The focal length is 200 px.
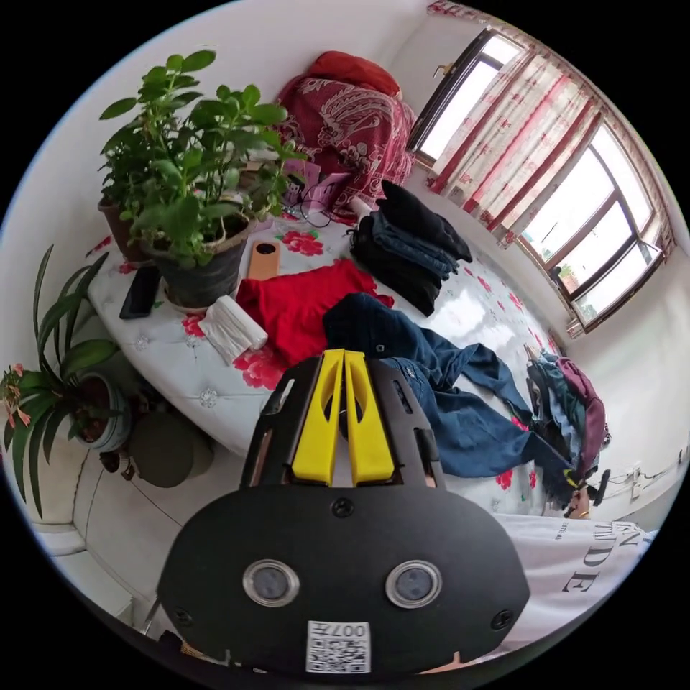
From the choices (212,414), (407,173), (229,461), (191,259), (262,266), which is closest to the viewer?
(191,259)

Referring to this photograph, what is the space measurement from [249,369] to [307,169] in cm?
80.9

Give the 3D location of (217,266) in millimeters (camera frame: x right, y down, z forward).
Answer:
(-244, -157, 316)

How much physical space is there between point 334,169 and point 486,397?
1.134 m

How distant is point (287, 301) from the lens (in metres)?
0.466

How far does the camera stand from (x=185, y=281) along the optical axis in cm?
30.3

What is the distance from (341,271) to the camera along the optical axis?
0.602 meters

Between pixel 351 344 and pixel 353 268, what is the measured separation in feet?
0.925

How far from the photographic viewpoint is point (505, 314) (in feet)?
3.809

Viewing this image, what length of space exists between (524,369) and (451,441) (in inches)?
35.32

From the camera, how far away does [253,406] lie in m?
0.354

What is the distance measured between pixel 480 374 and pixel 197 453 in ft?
3.942

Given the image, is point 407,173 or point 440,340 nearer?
point 440,340

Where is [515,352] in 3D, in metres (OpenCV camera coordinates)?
(0.994, 0.015, 0.953)

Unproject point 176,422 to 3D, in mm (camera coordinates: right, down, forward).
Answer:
(-707, 301, 627)

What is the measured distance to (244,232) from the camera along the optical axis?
0.314 meters

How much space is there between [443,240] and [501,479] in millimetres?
861

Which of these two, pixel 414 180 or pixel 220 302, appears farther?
pixel 414 180

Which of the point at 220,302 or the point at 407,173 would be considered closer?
the point at 220,302

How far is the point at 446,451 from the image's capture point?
1.488 feet

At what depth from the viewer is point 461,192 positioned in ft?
4.161

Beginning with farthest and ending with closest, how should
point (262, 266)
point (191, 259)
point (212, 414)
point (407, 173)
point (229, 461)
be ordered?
point (407, 173) → point (229, 461) → point (262, 266) → point (212, 414) → point (191, 259)

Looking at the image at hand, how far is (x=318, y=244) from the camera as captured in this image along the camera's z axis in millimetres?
679
